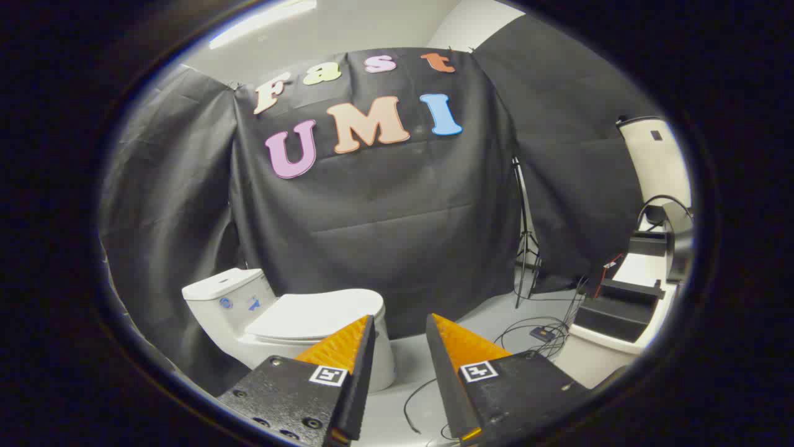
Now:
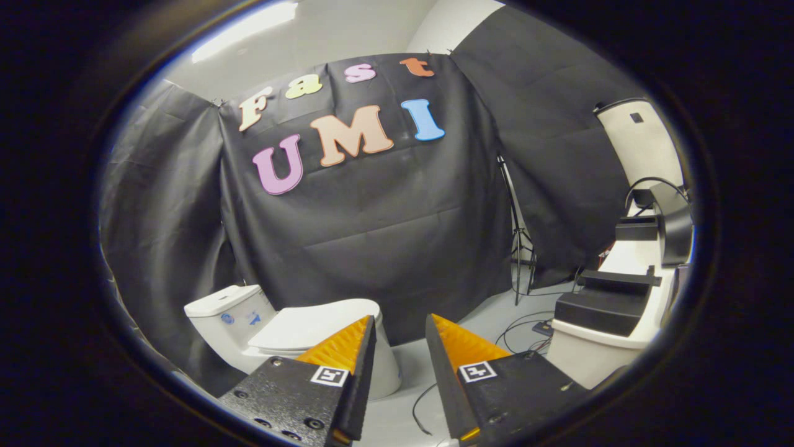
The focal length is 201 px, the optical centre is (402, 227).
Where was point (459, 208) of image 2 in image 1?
[471, 206]
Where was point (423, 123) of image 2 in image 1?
[441, 118]
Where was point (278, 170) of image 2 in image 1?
[291, 154]
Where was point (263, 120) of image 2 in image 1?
[279, 105]
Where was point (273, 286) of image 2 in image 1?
[276, 271]
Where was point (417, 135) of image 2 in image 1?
[434, 129]
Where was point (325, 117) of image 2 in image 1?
[342, 104]
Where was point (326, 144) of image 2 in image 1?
[341, 131]
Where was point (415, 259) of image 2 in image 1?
[421, 253]
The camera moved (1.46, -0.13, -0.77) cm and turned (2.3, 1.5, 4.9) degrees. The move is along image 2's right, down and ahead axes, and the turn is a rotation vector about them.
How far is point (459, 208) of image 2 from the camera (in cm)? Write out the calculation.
Same point in image 1: (471, 206)
Lens distortion: small
Without the rotation = (471, 206) rotated by (-2.3, -1.5, -4.9) degrees = (463, 209)
Disparity in x = 463 - 459 = 4 px, too small to triangulate
Depth by eye ≈ 80.0 cm
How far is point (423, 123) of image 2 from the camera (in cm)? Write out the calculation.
Same point in image 1: (441, 118)
Lens distortion: too large to triangulate
Depth by eye ≈ 81.0 cm
